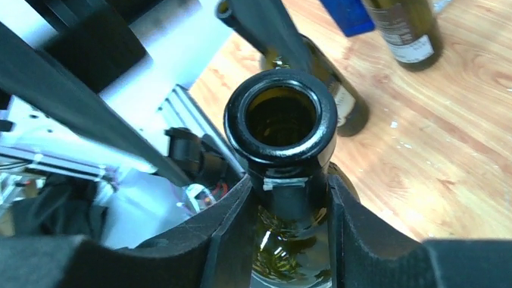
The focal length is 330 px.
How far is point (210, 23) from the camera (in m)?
0.782
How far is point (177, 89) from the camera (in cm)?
82.3
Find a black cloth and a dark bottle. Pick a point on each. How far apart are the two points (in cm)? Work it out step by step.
Black cloth: at (60, 213), depth ≈ 77.9 cm
Dark bottle: at (352, 107), depth ≈ 46.6 cm
Gap in the image plane ≈ 69.7 cm
Depth gap = 77.9 − 46.6 = 31.3 cm
Total distance = √(gap in the image plane² + depth gap²) = √(69.7² + 31.3²) = 76.4 cm
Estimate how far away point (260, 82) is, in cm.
9.3
